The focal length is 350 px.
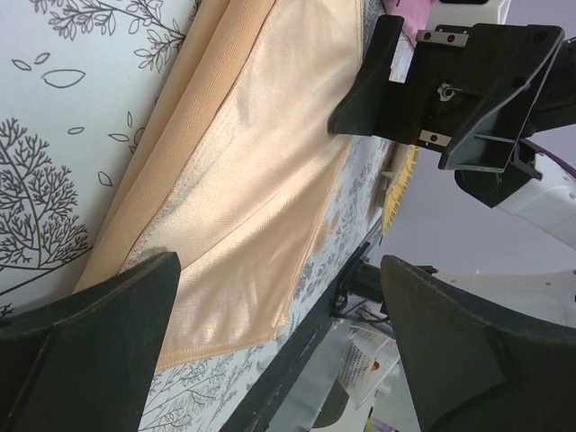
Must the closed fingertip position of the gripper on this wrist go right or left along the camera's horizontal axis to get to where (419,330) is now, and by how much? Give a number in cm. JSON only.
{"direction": "right", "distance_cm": 4.4}

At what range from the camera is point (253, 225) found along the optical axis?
0.214m

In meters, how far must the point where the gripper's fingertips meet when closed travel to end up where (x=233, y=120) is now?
0.066

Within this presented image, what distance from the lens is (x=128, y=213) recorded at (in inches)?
4.64

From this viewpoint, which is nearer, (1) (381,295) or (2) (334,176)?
(2) (334,176)

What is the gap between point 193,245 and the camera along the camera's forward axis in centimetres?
16.3

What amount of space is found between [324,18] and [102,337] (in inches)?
8.09

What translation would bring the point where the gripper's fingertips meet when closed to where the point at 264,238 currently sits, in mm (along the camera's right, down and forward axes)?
(-10, -5, 86)

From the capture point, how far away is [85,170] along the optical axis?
0.343 ft

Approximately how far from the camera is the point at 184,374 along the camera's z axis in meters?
0.199

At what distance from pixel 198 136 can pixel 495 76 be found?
0.808 ft

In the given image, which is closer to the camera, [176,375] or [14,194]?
[14,194]

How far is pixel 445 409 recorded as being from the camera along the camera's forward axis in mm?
90

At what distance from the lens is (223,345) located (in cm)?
22.5

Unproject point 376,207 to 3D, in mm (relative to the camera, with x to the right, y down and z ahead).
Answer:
(183, -23, 674)

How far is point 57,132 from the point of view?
9.4 cm

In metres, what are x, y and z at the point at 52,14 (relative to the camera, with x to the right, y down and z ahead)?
(-0.055, -0.049, 0.084)

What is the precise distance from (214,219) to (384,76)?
0.219 meters

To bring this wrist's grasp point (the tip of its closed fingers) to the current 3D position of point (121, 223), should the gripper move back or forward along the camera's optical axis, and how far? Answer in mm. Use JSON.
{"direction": "back", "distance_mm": 32}

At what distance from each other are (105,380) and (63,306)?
22 mm

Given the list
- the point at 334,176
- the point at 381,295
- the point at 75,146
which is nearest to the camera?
the point at 75,146

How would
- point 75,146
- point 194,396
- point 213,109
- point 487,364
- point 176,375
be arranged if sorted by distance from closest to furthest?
point 487,364 < point 75,146 < point 213,109 < point 176,375 < point 194,396

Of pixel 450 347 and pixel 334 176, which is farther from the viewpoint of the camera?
pixel 334 176

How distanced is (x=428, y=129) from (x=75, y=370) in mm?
315

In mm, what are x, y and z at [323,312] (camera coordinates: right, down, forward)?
(64, 141, 533)

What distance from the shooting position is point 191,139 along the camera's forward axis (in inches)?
5.11

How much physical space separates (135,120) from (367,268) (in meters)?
0.562
